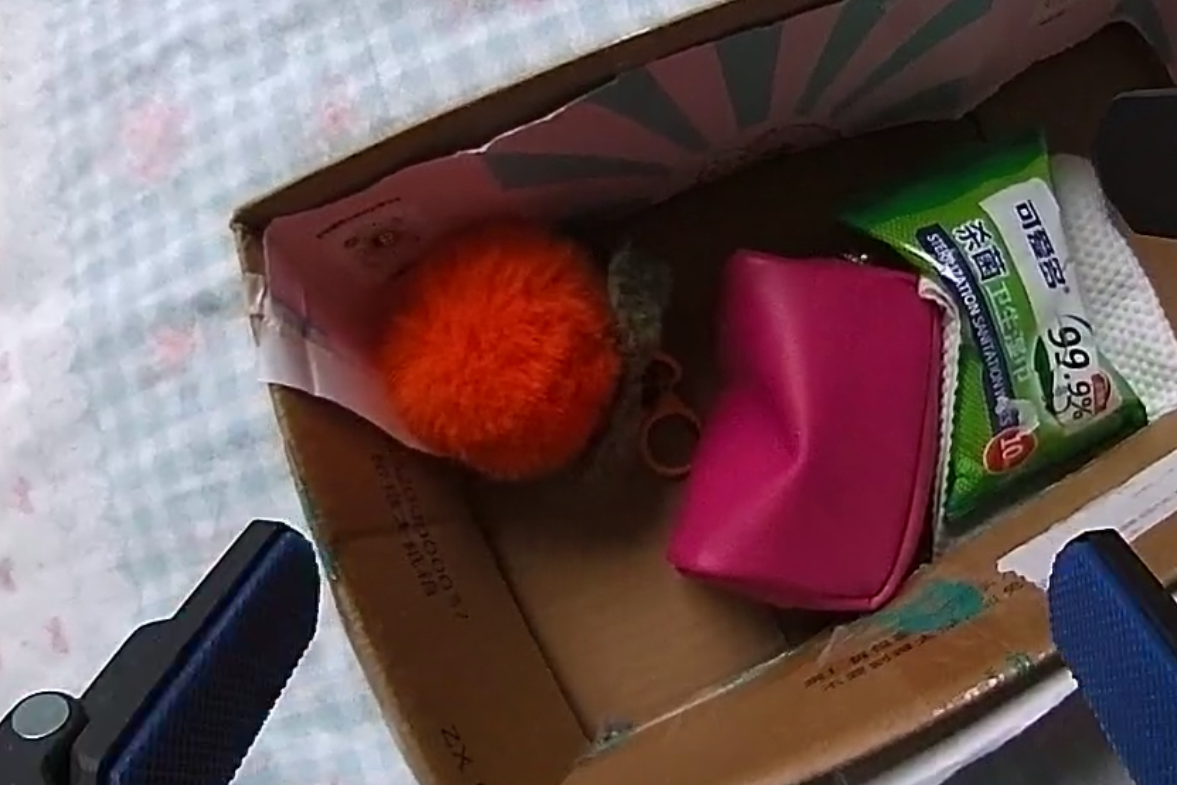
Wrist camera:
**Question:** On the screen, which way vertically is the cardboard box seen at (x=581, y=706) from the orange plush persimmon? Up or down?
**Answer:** down

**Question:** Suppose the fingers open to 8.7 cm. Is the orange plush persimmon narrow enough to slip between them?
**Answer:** Yes.

